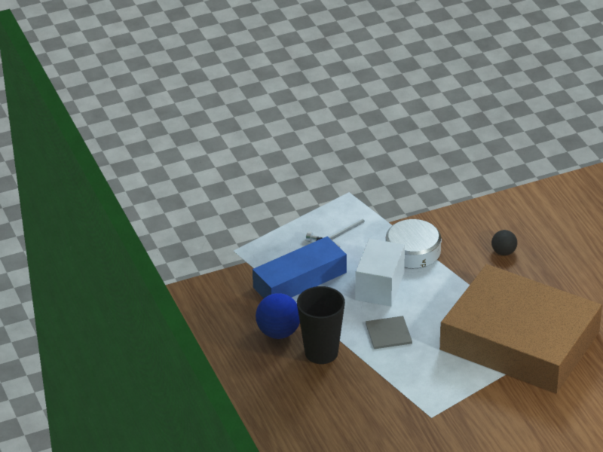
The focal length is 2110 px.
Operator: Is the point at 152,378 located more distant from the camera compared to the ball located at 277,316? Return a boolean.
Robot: False
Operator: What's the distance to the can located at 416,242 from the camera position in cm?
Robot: About 322 cm
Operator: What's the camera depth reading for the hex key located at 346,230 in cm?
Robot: About 330 cm
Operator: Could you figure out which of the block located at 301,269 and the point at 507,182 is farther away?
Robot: The point at 507,182
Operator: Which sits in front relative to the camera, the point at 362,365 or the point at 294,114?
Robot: The point at 362,365
